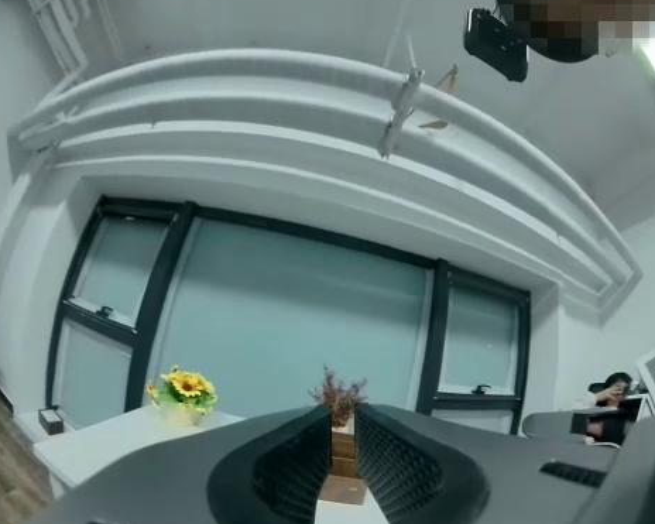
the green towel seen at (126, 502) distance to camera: Not found.
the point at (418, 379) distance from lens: 107.2 centimeters.
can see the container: Yes.
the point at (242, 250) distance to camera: 126.3 centimeters.
